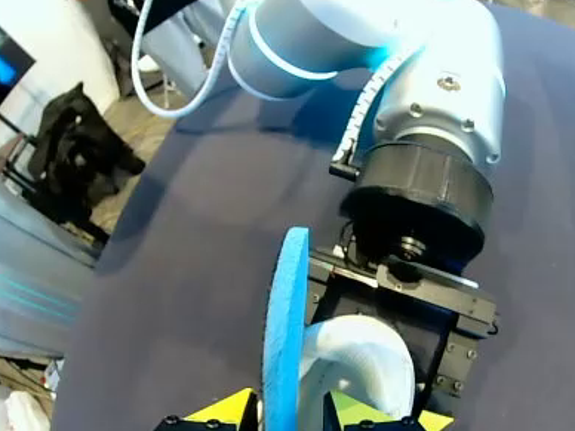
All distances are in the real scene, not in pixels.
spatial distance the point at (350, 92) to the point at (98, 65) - 2966 mm
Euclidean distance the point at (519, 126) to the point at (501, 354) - 237 mm
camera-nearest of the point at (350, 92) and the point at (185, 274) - The point at (185, 274)
